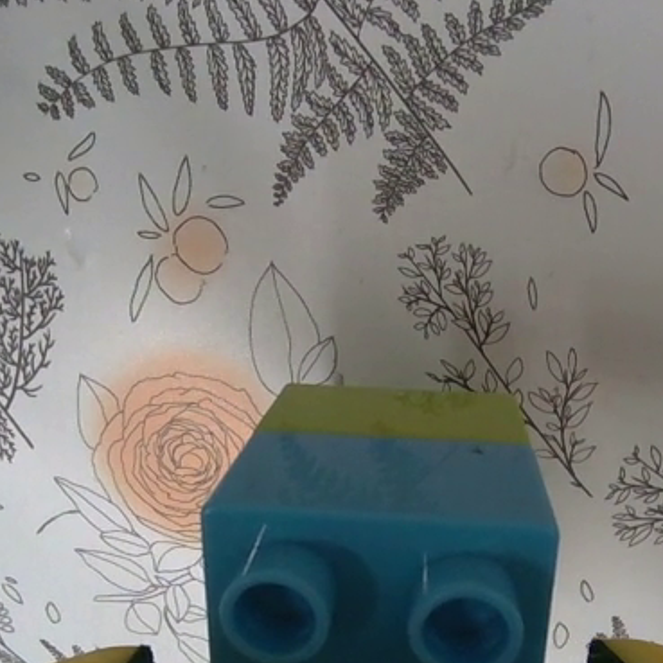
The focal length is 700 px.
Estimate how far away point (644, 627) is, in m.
0.148
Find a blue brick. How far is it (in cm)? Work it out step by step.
Pixel: (385, 644)
Endpoints: (207, 613), (548, 613)
Span in pixels = 548 − 207 = 341 px
Physical span ≈ 3.1 cm
Depth = focal length × physical span / span in pixels = 700 × 3.1 / 341 = 6.4 cm
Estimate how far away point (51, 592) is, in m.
0.160
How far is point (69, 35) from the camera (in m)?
0.122
